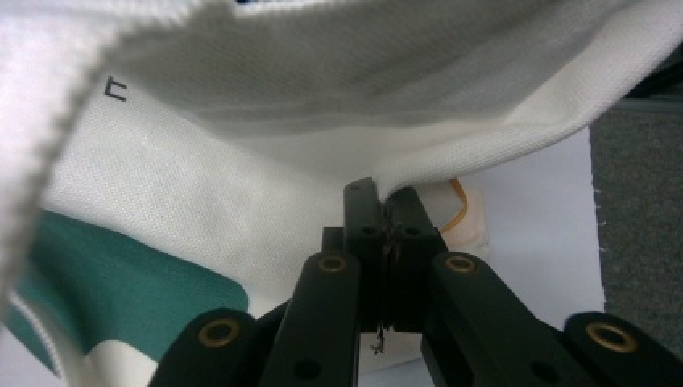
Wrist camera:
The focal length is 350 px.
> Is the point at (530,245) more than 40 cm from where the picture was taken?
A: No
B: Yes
A: No
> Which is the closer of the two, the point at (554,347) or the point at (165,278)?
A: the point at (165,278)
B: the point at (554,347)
B: the point at (554,347)
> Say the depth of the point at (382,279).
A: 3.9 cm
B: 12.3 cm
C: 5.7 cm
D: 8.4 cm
D: 8.4 cm
